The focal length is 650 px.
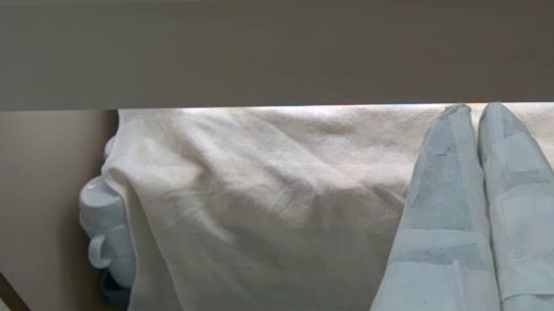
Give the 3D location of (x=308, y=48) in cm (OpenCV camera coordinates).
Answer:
(2.3, -7.2, 44.2)

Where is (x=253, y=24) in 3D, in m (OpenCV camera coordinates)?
(-0.013, -0.085, 0.436)

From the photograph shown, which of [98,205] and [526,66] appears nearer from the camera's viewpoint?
[526,66]

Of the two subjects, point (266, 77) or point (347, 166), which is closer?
point (266, 77)

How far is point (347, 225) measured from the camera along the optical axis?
2.385 ft

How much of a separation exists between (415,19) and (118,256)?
1.696 ft

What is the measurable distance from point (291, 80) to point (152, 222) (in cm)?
36.8

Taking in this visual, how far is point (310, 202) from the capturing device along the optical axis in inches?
28.88

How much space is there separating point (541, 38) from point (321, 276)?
0.434 metres

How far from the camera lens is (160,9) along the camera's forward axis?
1.446 feet

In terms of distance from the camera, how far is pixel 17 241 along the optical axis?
73.0 cm

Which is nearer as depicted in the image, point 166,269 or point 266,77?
point 266,77

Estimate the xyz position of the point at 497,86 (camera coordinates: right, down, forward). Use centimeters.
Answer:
(15.4, -4.8, 43.5)

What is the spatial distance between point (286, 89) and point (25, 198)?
0.381 meters

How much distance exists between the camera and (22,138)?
72.3 centimetres

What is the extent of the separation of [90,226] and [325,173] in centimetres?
27.2

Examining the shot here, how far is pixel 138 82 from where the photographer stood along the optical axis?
1.607 feet

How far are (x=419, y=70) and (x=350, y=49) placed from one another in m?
0.049

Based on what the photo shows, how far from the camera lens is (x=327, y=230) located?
28.96 inches

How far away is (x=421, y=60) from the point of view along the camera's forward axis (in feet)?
1.416

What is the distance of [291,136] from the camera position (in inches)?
30.35
